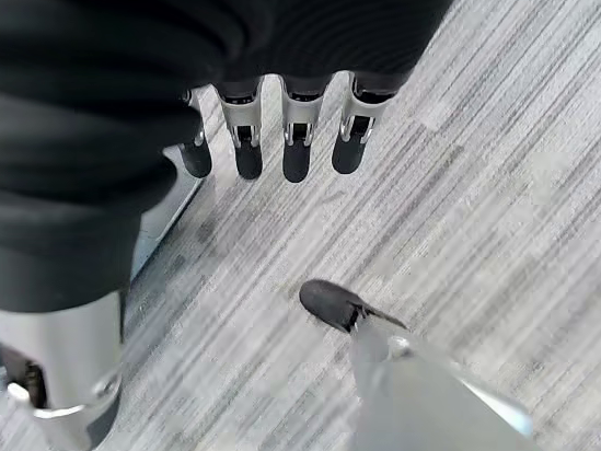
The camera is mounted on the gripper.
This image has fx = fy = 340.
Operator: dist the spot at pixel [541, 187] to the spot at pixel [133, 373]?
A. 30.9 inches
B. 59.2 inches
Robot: A.
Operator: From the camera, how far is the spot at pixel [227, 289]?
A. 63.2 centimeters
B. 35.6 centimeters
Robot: A.
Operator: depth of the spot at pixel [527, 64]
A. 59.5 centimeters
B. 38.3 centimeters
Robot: A.
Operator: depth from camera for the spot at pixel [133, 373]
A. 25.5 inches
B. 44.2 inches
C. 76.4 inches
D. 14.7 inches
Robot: A.
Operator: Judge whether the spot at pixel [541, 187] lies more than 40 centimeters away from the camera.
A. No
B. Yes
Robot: B.
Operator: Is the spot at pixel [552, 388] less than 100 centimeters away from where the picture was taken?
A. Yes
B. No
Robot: A.
